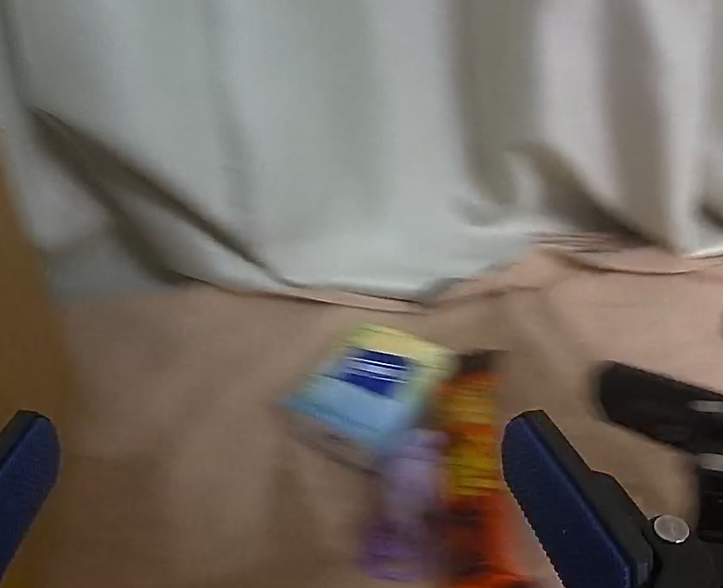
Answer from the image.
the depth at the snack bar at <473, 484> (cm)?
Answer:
20.6 cm
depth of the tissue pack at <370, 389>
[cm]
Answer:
23.6 cm
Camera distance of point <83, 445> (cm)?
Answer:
22.8 cm
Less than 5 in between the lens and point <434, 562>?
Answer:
no
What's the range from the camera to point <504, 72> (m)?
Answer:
0.296 m
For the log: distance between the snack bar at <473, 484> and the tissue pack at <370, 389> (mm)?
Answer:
63 mm
